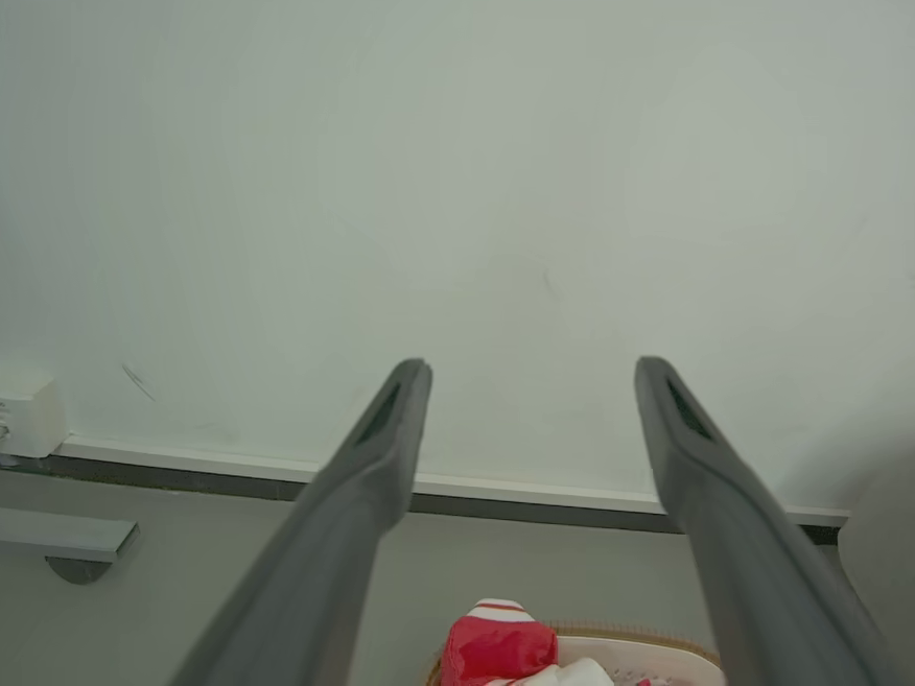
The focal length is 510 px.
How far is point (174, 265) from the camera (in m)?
0.54
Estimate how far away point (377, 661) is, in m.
0.54
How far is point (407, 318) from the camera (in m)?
0.58
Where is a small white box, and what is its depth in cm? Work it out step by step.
Position in the image: (7, 409)
Edge pixels: (2, 366), (22, 456)
Apparent size = sqrt((22 - 2)^2 + (456 - 366)^2) = 92 px
Actual size ≈ 11.1 cm
Distance from the camera = focal length * actual size / apparent size = 510 * 11.1 / 92 = 61.5 cm
